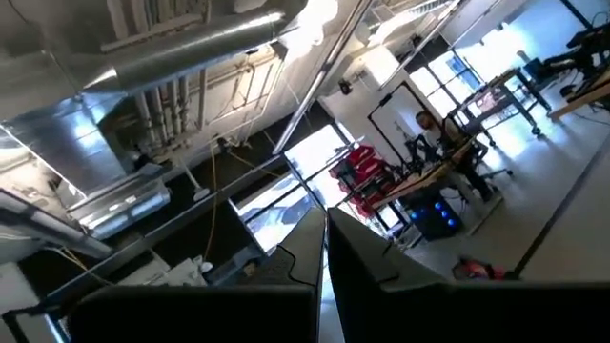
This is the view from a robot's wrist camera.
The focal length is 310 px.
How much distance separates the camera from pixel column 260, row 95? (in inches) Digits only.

182.3

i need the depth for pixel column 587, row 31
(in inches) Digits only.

88.8

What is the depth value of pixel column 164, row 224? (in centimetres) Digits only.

482.7

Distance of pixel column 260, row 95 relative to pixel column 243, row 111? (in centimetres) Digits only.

37.3

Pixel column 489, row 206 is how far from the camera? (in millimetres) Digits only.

3690

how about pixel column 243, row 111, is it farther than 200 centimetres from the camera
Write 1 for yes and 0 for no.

1

